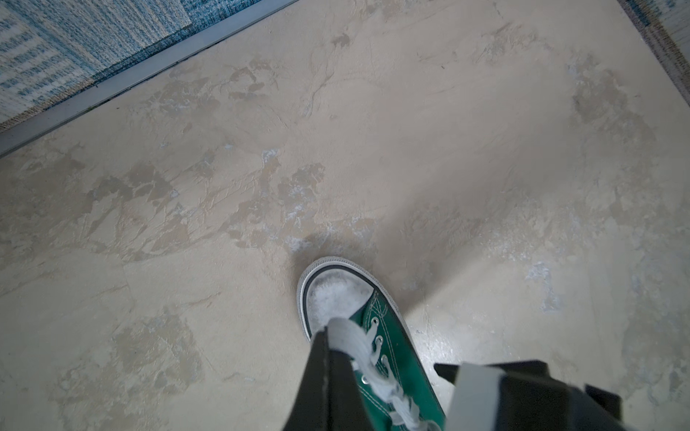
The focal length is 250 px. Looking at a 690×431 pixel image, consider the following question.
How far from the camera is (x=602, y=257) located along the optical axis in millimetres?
322

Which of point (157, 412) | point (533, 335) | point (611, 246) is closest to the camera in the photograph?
point (157, 412)

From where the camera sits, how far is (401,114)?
301mm

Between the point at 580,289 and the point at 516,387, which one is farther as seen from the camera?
the point at 580,289

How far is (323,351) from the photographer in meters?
0.081

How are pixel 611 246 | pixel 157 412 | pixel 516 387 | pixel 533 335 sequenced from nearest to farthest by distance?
pixel 516 387 → pixel 157 412 → pixel 533 335 → pixel 611 246

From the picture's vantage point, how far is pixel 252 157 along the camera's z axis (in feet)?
0.897

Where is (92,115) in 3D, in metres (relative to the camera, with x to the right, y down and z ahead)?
(-0.284, -0.105, 0.254)

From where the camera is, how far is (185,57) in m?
0.278

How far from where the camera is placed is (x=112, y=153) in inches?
10.00

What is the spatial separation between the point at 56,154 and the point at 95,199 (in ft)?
0.215

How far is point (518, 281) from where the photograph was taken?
0.305 metres

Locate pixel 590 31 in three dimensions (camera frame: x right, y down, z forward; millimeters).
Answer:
(332, -233, 345)

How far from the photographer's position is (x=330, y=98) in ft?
0.953

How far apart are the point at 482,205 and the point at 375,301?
0.173 metres

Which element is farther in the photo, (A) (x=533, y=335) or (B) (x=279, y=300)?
(A) (x=533, y=335)

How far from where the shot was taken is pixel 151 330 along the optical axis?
0.248 metres

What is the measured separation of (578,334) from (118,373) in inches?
19.96

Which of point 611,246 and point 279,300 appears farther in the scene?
point 611,246

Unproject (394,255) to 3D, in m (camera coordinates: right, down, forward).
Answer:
(0.054, 0.042, 0.287)

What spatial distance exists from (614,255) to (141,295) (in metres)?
0.549

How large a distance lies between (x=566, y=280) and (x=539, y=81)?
236 mm

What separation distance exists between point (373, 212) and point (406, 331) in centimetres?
12.2
